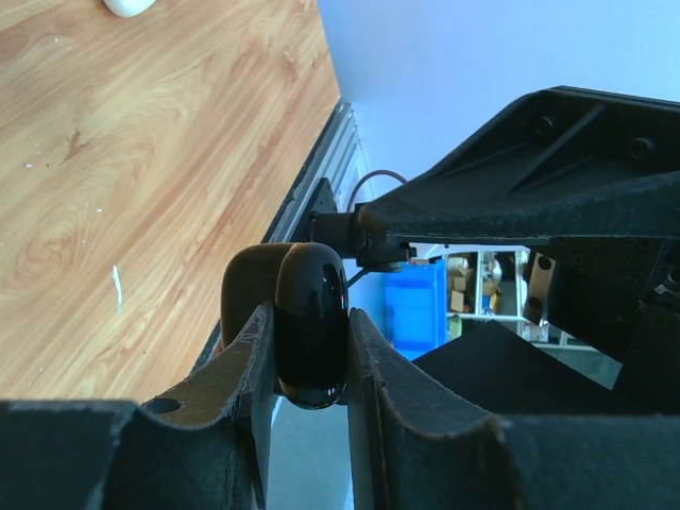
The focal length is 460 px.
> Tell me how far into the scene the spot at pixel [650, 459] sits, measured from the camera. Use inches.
Around 1.3in.
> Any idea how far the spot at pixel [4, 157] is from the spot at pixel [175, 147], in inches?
Around 5.8in.
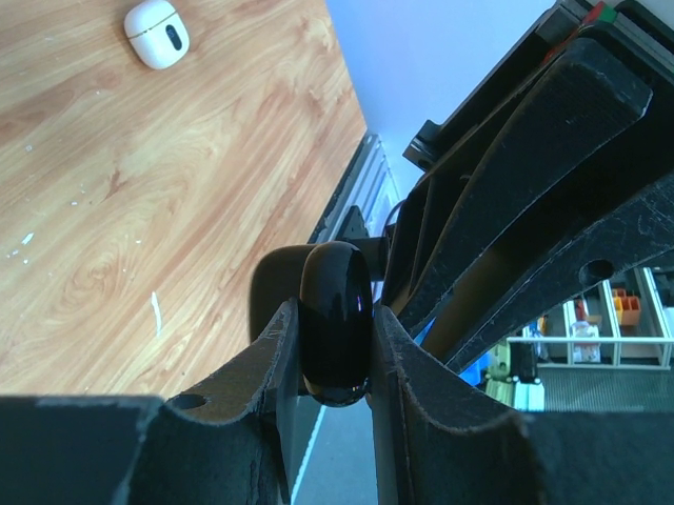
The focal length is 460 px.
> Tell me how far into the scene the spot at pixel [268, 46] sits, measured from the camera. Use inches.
Around 20.7in.
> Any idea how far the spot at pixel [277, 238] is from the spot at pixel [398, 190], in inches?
Around 18.5in.
